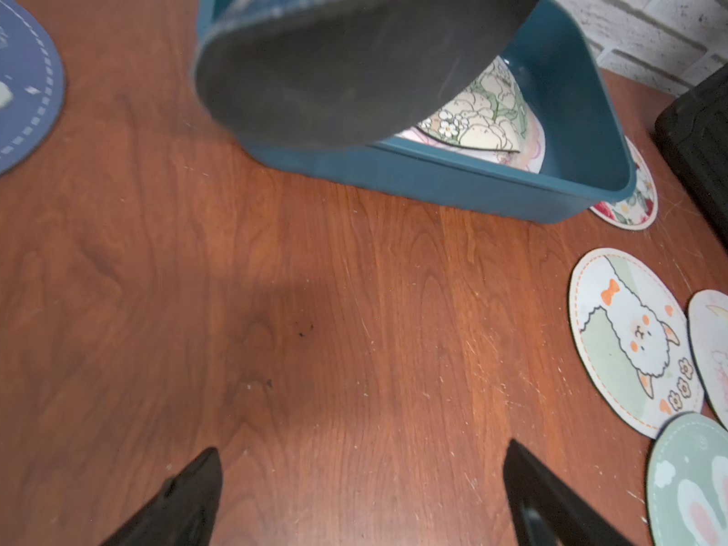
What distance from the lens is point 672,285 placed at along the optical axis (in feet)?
1.14

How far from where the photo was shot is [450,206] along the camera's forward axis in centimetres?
28.0

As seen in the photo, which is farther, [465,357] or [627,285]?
[627,285]

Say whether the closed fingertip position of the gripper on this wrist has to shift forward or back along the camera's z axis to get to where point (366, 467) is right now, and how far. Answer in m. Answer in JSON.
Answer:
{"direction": "forward", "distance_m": 0.093}

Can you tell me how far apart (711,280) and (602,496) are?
12.87 inches

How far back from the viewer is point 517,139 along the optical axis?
319mm

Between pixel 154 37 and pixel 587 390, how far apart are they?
44.4 cm

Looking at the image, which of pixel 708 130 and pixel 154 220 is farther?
pixel 708 130

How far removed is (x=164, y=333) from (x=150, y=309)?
1.6cm

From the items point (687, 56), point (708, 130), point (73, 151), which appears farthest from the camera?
point (687, 56)

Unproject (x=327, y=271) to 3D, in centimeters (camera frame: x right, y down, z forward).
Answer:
(-2.6, -0.1, 22.2)

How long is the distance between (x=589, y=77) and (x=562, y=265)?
0.606ft

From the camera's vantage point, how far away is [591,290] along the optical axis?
30.0cm

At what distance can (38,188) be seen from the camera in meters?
0.18

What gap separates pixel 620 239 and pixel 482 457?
0.29m

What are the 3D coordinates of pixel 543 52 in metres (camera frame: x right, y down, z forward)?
(0.213, -0.244, 0.366)

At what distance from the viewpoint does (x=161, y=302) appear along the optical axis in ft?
0.60

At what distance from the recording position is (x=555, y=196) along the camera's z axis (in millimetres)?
254

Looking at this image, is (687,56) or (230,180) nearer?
(230,180)

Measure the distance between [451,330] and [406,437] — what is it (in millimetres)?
81

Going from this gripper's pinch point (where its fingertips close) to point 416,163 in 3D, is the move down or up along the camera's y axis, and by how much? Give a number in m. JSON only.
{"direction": "up", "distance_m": 0.123}

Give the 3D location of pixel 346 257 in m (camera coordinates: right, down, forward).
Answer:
(-0.013, -0.010, 0.231)

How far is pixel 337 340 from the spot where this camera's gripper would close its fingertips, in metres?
0.12

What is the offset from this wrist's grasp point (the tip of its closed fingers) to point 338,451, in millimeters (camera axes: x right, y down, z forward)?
(-16, 49, 91)

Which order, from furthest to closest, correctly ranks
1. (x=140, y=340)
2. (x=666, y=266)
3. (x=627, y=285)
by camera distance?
(x=666, y=266), (x=627, y=285), (x=140, y=340)

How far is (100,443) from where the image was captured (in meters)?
0.15

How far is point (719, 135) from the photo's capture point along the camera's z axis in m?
0.39
